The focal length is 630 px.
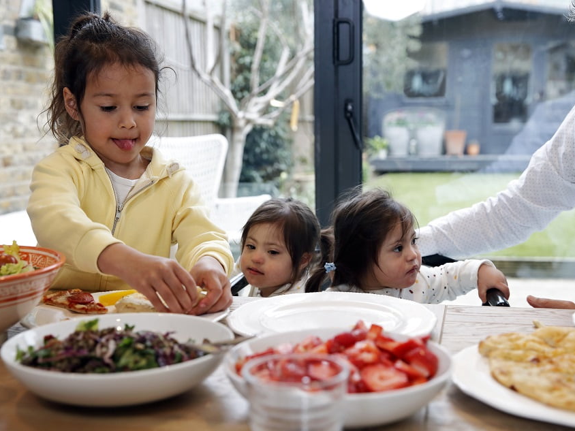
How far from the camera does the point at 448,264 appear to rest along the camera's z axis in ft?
6.68

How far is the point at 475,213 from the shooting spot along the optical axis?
216 centimetres

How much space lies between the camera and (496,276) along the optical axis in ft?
6.05

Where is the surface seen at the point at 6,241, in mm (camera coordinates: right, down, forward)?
(-1531, 141, 3480)

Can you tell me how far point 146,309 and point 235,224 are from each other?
2.07 meters

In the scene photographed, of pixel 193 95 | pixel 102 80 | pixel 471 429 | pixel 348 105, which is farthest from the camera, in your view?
pixel 193 95

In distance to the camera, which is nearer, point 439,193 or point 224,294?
point 224,294

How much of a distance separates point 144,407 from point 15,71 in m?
3.65

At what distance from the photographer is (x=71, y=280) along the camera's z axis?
1.70 metres

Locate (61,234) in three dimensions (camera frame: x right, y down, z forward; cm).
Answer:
(-50, 4, 140)

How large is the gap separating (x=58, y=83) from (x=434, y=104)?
71.5 inches

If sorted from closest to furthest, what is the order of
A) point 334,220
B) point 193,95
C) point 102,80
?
point 102,80, point 334,220, point 193,95

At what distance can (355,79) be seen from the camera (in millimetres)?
2866

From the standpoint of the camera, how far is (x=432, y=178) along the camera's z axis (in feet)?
10.3

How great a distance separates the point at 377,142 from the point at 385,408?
239cm

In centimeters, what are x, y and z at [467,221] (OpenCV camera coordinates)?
(61, 2, 214)

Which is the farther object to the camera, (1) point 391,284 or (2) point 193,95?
(2) point 193,95

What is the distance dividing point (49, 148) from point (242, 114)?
1.66 metres

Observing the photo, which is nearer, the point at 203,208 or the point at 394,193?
the point at 203,208

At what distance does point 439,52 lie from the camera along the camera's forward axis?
2.98 metres

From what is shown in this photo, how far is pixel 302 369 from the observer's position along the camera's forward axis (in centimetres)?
73

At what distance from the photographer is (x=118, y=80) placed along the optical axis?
5.54 ft

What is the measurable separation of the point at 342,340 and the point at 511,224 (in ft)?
4.68
